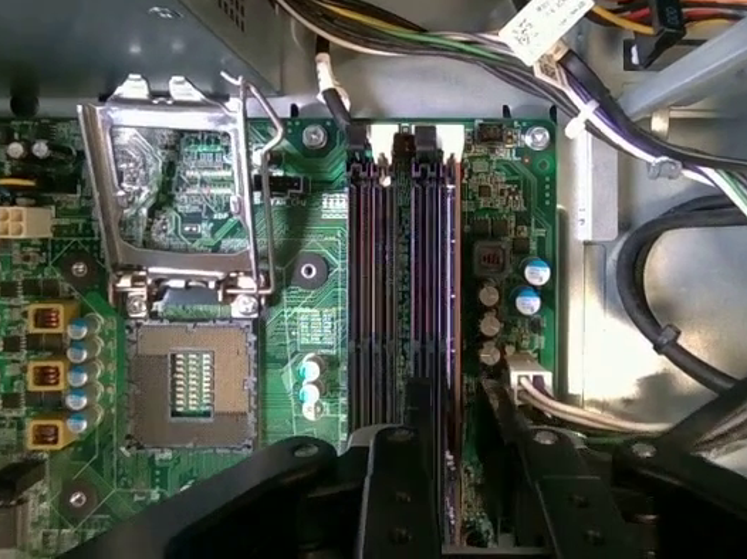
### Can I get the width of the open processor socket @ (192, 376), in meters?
About 0.040 m across.

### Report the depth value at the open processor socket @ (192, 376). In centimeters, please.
Estimated at 18.2 cm.

